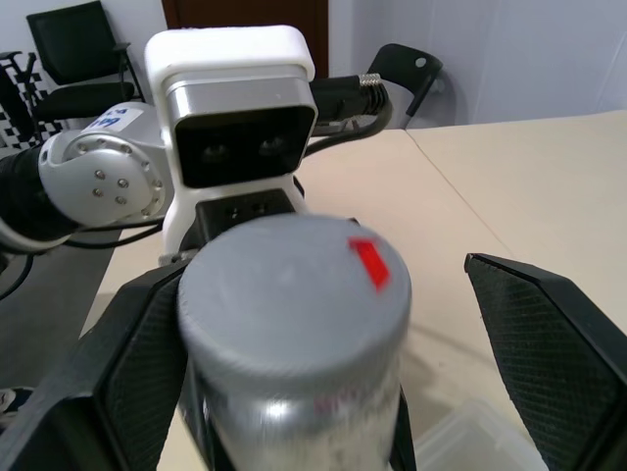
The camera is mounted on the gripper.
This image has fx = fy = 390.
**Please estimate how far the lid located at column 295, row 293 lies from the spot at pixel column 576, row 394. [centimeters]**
5.1

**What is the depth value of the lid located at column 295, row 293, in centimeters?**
7.7

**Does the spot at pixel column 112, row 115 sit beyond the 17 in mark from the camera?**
No

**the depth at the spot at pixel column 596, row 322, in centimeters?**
6.5

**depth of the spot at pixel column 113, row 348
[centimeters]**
6.1

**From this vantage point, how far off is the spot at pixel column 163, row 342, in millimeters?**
73

